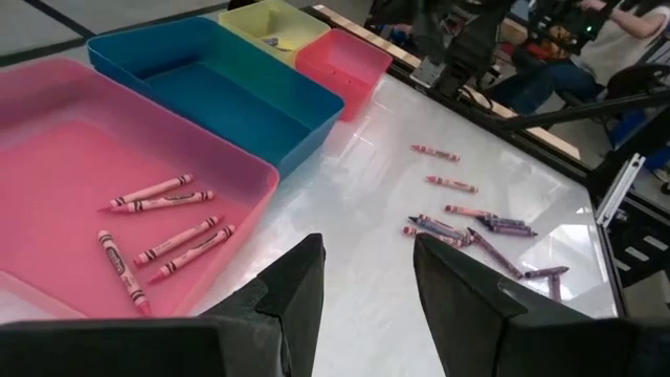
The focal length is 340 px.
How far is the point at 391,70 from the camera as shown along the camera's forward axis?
74.5 centimetres

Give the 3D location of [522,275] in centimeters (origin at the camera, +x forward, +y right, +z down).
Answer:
(43.9, 24.1, 11.0)

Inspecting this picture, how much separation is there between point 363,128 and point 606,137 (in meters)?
3.757

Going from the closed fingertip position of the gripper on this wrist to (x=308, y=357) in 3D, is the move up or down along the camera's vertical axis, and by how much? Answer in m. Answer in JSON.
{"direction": "down", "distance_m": 0.021}

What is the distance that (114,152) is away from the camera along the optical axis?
35.5 cm

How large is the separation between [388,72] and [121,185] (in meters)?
0.590

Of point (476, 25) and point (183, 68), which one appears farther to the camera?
point (476, 25)

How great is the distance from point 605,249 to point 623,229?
0.643ft

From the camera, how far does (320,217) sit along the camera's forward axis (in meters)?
0.400

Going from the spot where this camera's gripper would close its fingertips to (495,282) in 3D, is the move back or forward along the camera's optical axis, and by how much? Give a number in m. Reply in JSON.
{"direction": "back", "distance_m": 0.038}

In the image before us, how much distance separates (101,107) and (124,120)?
0.030m

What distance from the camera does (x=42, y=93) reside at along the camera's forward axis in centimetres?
33.6

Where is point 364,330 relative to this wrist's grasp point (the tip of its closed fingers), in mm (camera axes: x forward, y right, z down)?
(211, 15, 112)

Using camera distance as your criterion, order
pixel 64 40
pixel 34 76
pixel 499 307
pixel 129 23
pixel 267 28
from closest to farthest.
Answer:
pixel 499 307
pixel 34 76
pixel 267 28
pixel 64 40
pixel 129 23

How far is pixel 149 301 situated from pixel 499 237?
0.444 m

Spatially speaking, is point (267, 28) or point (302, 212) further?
point (267, 28)

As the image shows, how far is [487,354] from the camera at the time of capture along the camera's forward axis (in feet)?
0.208

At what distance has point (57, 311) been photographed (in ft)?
0.720

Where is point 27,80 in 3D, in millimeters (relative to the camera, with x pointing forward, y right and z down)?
(320, -296, -106)

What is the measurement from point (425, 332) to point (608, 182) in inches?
22.67

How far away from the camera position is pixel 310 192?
42.2 cm

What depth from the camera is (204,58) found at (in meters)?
0.523

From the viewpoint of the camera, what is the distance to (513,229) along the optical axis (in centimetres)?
50.0

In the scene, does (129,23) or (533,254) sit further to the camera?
(129,23)

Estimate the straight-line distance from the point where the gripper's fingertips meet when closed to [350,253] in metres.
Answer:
0.273

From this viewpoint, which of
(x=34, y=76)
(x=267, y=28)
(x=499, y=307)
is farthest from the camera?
(x=267, y=28)

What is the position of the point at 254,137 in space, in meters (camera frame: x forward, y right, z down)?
(0.457, -0.112, -0.073)
